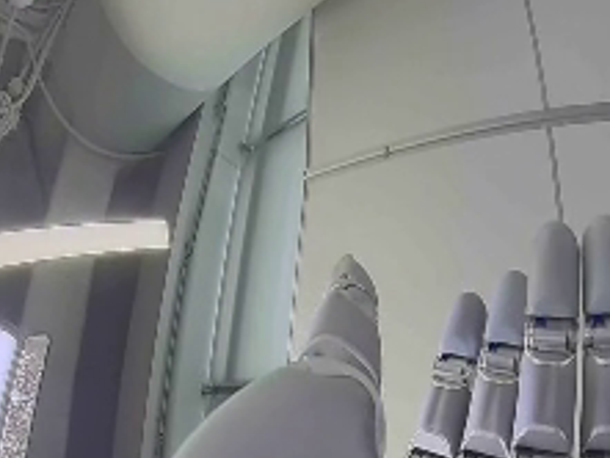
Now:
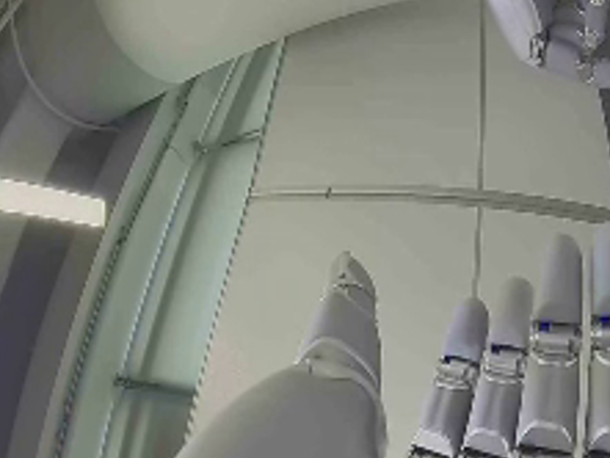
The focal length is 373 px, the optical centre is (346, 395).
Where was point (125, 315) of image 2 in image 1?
[204, 326]
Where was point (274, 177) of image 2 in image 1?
[328, 153]
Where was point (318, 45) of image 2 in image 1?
[346, 9]
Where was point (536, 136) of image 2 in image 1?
[592, 40]
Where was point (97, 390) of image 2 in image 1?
[187, 403]
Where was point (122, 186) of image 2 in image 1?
[180, 203]
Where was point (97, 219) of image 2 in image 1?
[162, 240]
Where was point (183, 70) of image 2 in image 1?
[215, 75]
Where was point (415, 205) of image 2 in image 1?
[481, 142]
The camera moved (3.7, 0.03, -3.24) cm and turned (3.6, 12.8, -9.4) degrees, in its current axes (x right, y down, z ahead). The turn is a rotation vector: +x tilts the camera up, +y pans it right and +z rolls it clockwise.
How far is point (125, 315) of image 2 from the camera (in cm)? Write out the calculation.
In image 1: (204, 326)
Lens distortion: too large to triangulate
Depth by eye ≈ 142.8 cm
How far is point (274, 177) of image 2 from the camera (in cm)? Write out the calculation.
In image 1: (328, 153)
Lens distortion: too large to triangulate
Depth by eye ≈ 121.4 cm
